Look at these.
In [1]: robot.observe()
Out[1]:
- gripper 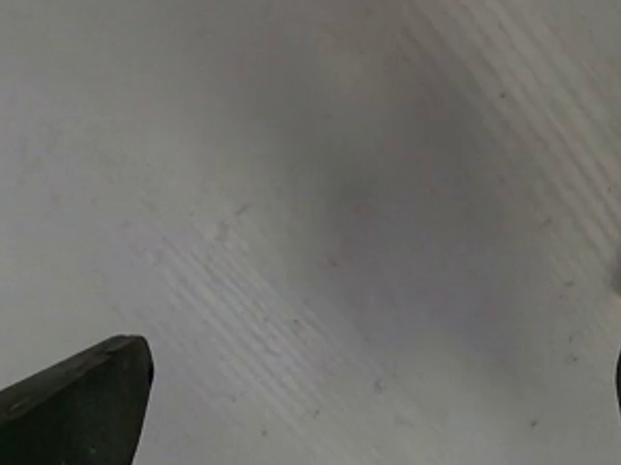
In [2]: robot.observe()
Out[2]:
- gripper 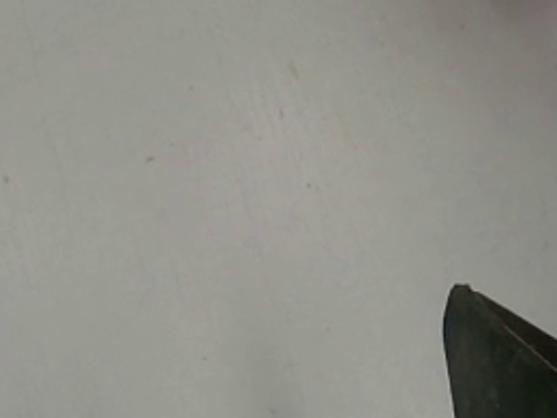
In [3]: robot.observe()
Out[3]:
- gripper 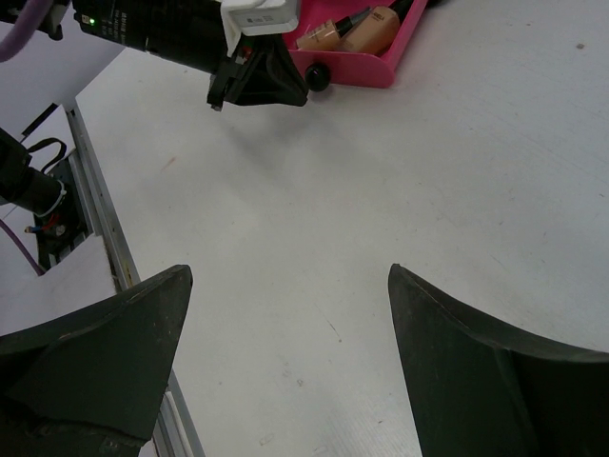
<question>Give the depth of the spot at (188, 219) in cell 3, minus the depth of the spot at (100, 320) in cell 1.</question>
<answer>20.1 centimetres.</answer>
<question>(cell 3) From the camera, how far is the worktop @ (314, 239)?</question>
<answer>36.1 centimetres.</answer>
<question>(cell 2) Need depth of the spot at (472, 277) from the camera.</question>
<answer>34.1 centimetres.</answer>
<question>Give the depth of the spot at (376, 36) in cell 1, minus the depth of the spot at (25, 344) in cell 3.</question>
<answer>15.5 centimetres.</answer>
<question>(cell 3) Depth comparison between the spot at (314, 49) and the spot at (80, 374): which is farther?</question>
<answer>The spot at (314, 49).</answer>
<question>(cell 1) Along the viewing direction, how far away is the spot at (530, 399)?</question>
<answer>23.6 centimetres.</answer>
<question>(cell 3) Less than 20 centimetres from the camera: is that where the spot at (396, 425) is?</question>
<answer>No.</answer>
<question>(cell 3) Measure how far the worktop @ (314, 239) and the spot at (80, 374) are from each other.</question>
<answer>29.0 centimetres.</answer>
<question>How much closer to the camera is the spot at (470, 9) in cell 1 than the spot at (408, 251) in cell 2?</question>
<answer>12.6 centimetres.</answer>
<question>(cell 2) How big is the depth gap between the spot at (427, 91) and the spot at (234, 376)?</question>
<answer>5.6 centimetres.</answer>
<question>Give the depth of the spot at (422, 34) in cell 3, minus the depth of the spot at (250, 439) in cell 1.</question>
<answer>15.9 centimetres.</answer>
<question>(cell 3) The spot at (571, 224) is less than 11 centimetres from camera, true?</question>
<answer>No.</answer>
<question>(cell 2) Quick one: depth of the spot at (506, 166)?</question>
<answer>36.3 centimetres.</answer>
